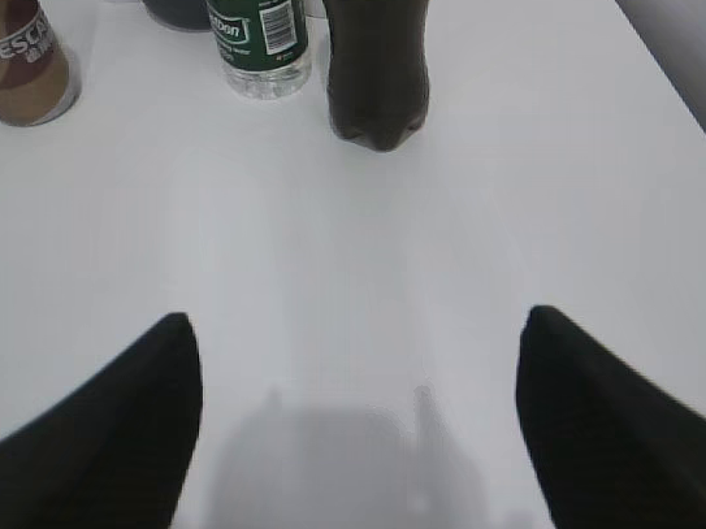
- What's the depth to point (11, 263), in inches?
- 14.2 inches
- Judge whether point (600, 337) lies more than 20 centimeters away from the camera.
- Yes
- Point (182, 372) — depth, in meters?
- 0.114 meters
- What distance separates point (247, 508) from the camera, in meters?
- 0.288 meters
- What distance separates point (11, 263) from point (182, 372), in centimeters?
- 29.5 centimeters
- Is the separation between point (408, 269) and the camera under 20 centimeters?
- No
